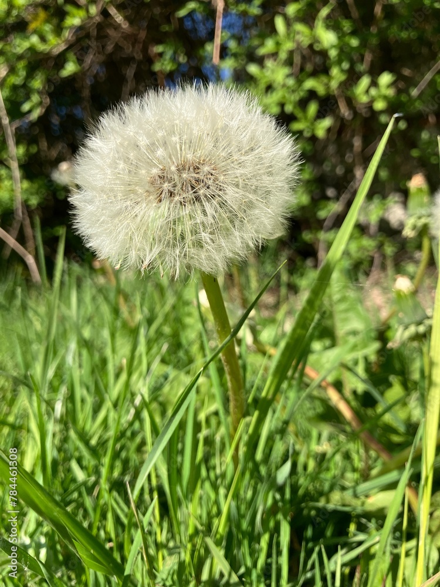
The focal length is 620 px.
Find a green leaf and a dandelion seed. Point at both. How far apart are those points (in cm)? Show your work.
Green leaf: at (312, 301), depth ≈ 13.8 cm
Dandelion seed: at (184, 180), depth ≈ 13.4 cm
Offset across the image ≈ 3.8 cm
Depth offset = 13.8 − 13.4 = 0.4 cm
Distance = √(offset across the image² + depth offset²) = √(3.8² + 0.4²) = 3.8 cm
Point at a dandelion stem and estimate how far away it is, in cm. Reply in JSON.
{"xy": [227, 350], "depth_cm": 13.9}
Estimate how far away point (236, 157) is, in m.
0.135
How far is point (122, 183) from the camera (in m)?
0.136
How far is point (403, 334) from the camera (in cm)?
18.2
